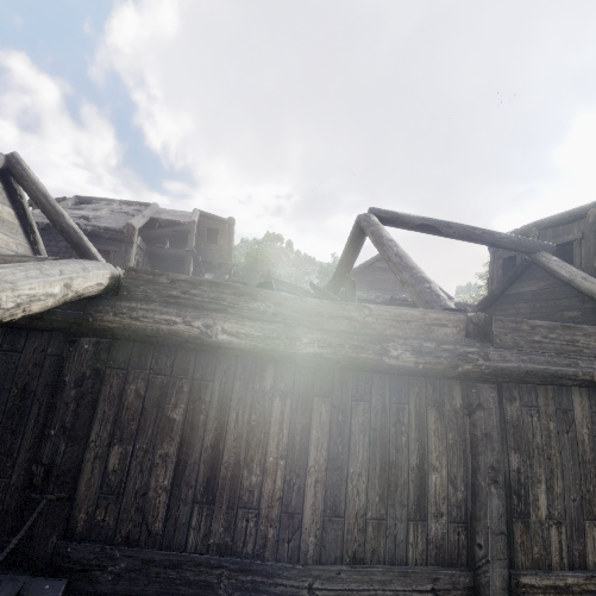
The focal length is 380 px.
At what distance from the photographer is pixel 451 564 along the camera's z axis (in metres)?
4.55

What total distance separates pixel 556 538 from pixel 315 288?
5.44 metres

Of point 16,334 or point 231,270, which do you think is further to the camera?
point 231,270

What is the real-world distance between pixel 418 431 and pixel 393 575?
1504mm

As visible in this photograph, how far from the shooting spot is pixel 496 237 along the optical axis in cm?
1029

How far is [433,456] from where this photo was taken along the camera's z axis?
185 inches

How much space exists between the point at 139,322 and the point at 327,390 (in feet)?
7.60

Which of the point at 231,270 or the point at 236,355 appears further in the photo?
the point at 231,270

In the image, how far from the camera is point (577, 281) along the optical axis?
29.1ft

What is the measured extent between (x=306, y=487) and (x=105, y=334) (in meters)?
2.82

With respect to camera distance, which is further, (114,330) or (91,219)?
(91,219)

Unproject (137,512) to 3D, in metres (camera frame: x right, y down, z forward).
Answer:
(-1.68, 2.22, 4.07)

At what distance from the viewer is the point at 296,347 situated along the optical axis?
14.9 feet

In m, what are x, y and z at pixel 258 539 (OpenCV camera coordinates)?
(-0.43, 2.57, 4.24)

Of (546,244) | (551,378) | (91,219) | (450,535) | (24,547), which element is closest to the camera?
(24,547)

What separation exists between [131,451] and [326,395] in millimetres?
2233

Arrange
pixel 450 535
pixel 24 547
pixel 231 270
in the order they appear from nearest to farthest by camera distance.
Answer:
pixel 24 547 < pixel 450 535 < pixel 231 270

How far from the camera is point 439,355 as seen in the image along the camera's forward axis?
4839 millimetres

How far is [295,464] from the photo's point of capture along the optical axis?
445cm

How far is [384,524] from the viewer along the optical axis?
451 centimetres

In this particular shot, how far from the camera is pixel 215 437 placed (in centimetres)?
435

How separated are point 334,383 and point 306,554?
181 cm

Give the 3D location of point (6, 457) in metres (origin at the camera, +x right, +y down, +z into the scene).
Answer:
(-3.01, 1.63, 3.93)
